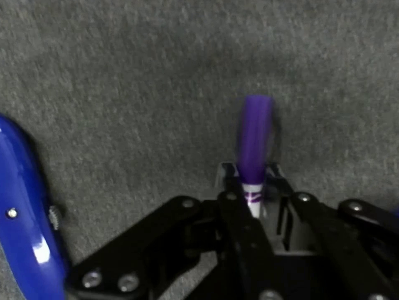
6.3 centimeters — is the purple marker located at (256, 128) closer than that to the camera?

No

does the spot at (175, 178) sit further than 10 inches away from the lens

No

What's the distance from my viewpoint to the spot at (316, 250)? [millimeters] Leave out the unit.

97

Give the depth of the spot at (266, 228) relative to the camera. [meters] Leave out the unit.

0.176

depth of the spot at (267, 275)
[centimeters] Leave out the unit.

7.5

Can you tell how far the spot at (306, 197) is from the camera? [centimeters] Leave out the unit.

12.8

